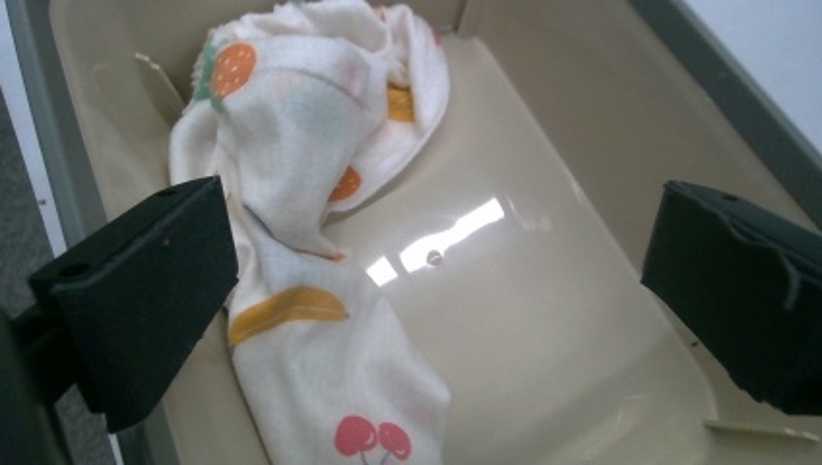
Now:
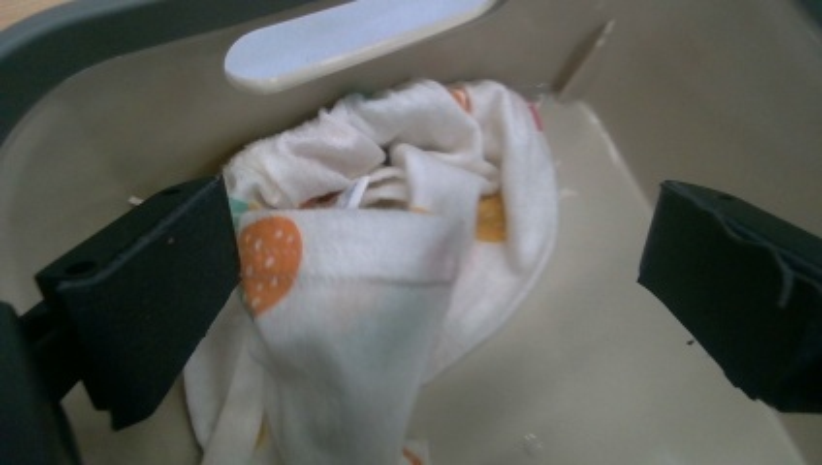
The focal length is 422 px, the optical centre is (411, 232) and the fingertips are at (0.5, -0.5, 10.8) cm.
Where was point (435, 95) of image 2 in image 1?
[355, 2]
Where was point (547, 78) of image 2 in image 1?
[450, 20]
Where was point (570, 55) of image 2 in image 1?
out of view
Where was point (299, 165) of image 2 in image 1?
[258, 34]
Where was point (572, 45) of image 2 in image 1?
out of view
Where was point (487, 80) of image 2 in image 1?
[398, 3]
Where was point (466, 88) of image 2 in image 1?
[382, 7]
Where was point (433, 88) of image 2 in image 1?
out of view
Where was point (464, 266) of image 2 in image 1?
[383, 135]
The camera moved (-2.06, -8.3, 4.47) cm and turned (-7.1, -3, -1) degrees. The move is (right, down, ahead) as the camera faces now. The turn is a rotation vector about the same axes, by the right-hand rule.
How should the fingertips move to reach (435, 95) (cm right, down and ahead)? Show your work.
Same point in image 1: (355, 2)
Lens distortion: small
Without the rotation = (355, 2) rotated by (7.1, 3, 1) degrees = (379, -70)
Shift in y = -70 - 95 = -165 px
Pixels from centre = -70 - 232 = -302 px
Depth = (focal length × move down - pixels from centre × move ahead) / shift = (422 × (-8.3) - (-302) × 4.47) / (-165) = (-3502.6 - (-1349.94)) / (-165) = -2152.66 / (-165) = 13.0 cm
Right of the camera = (x - centre x) × depth / focal length = (435 - 411) × 13.0 / 422 = 0.7 cm
Down from the camera = (y - centre y) × depth / focal length = (95 - 232) × 13.0 / 422 = -4.2 cm
From the fingertips = (right, down, depth) - fingertips = (0.7, -4.2, 13.0) - (0.5, -0.5, 10.8) = (0.2, -3.7, 2.2) cm
If I closed now, would that point be between the fingertips? no
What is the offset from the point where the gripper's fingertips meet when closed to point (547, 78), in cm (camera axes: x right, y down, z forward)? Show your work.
Same point in image 1: (450, 20)
Lens distortion: small
Without the rotation = (450, 20) rotated by (7.1, 3, 1) degrees = (481, -51)
Shift in y = -51 - 78 = -129 px
Pixels from centre = -51 - 232 = -283 px
Depth = (focal length × move down - pixels from centre × move ahead) / shift = (422 × (-8.3) - (-283) × 4.47) / (-129) = (-3502.6 - (-1265.01)) / (-129) = -2237.59 / (-129) = 17.3 cm
Right of the camera = (x - centre x) × depth / focal length = (547 - 411) × 17.3 / 422 = 5.6 cm
Down from the camera = (y - centre y) × depth / focal length = (78 - 232) × 17.3 / 422 = -6.3 cm
From the fingertips = (right, down, depth) - fingertips = (5.6, -6.3, 17.3) - (0.5, -0.5, 10.8) = (5.1, -5.8, 6.5) cm
If I closed now, would that point be between the fingertips? no
